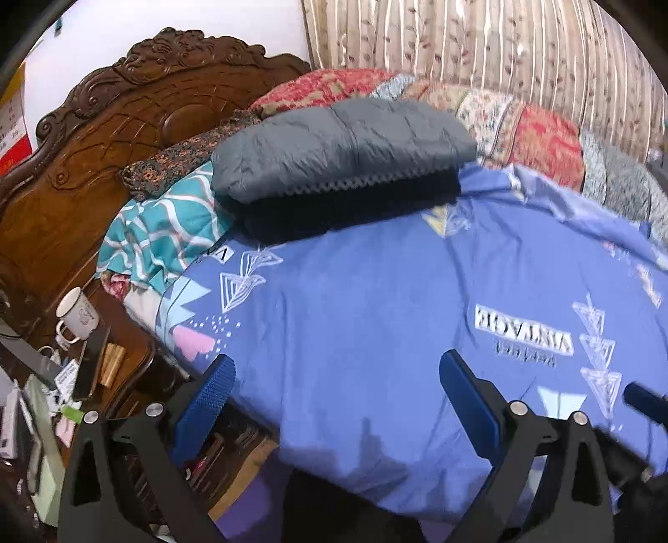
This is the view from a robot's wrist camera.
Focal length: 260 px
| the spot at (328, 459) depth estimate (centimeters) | 21 |
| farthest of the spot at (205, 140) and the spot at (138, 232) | spot at (205, 140) |
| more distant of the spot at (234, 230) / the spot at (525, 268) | spot at (234, 230) |
